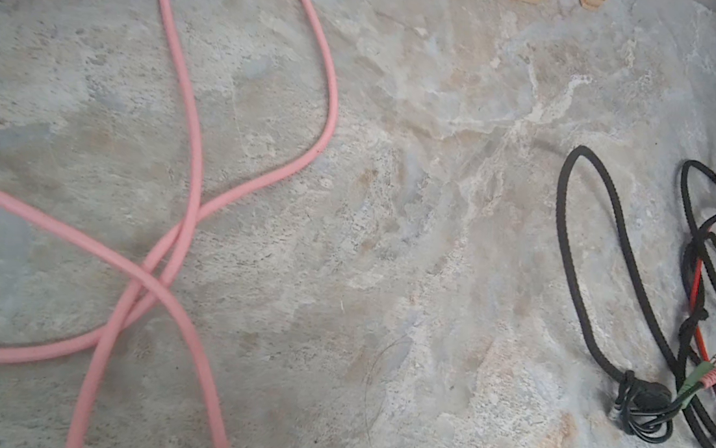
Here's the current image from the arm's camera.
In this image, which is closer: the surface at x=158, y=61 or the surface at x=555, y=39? The surface at x=158, y=61 is nearer the lens.
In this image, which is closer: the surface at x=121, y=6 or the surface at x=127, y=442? The surface at x=127, y=442 is nearer the lens.
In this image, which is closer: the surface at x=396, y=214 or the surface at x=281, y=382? The surface at x=281, y=382 is nearer the lens.
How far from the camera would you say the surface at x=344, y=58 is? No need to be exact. Around 0.24 m.
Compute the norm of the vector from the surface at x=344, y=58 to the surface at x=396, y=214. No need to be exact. My estimate is 0.08 m.
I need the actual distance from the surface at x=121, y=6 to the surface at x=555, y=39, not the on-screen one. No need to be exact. 0.28 m or so.
